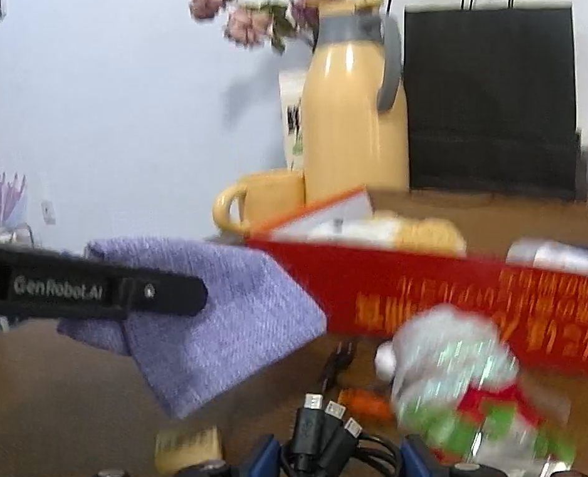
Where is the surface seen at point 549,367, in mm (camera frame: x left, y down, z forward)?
(-155, 73, 244)

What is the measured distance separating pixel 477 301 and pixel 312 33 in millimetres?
584

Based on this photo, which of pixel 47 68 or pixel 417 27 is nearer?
pixel 417 27

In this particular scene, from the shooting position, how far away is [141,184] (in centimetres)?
120.6

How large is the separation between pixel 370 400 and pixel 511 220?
0.304 metres

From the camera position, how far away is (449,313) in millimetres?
223

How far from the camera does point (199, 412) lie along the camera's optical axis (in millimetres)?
248

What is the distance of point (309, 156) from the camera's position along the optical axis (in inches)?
23.96

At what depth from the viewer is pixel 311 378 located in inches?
10.63

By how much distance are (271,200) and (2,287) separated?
521 millimetres

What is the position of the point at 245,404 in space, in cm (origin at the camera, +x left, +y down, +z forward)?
(2.9, 9.3, 25.2)

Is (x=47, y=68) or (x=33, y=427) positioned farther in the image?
(x=47, y=68)

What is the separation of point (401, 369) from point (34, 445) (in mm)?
215

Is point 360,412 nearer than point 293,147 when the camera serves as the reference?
Yes

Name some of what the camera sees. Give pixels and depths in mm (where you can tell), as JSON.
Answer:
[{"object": "coiled black cable", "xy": [346, 472]}, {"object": "pouch", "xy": [220, 315], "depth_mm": 208}, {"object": "small tan block", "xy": [187, 447], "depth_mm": 205}]

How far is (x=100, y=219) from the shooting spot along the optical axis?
1.356m

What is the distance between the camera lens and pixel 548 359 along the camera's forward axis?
243 mm

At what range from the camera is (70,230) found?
1475mm
